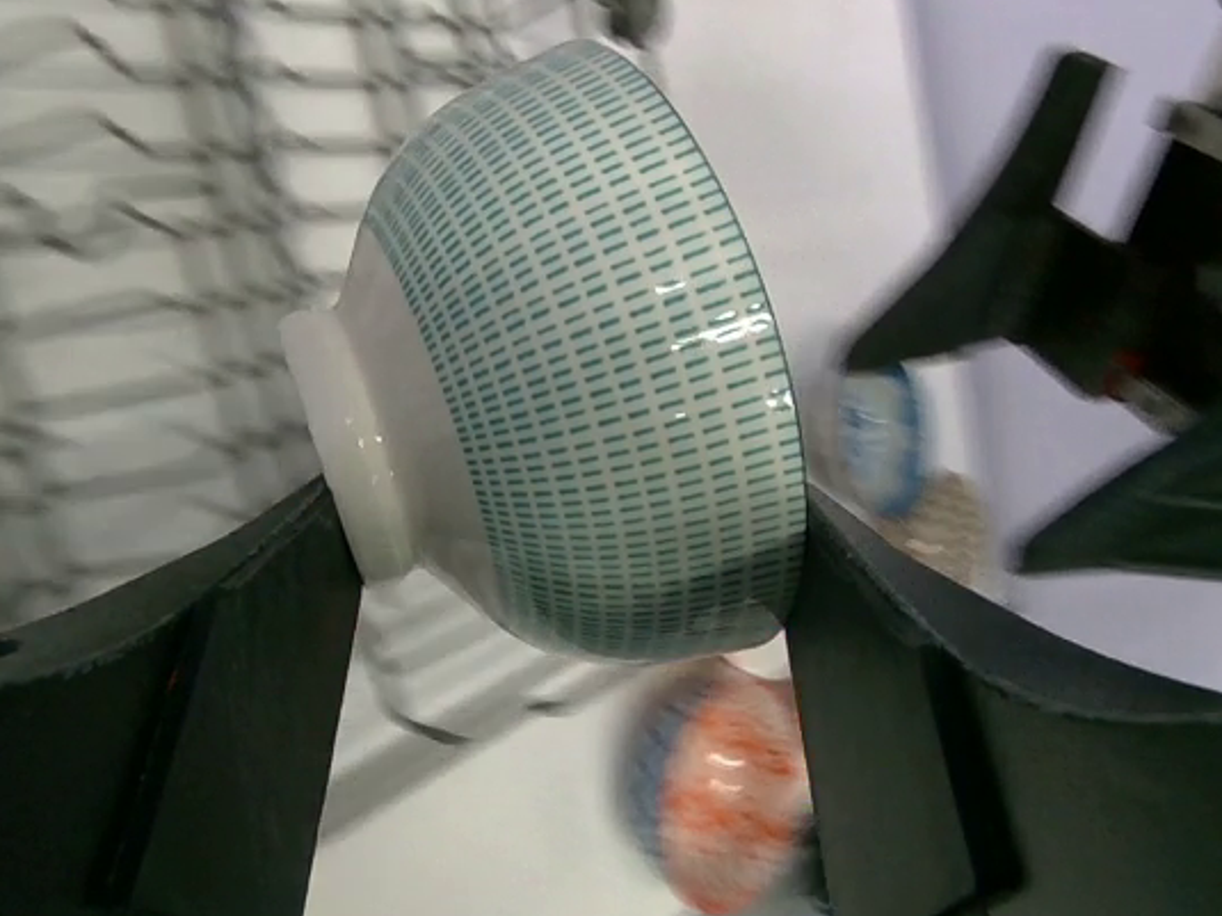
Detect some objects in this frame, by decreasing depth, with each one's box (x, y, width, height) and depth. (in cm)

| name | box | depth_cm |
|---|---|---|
| blue and white cup | [836, 365, 94, 154] | 66.3 |
| orange and white bowl | [646, 662, 165, 254] | 51.6 |

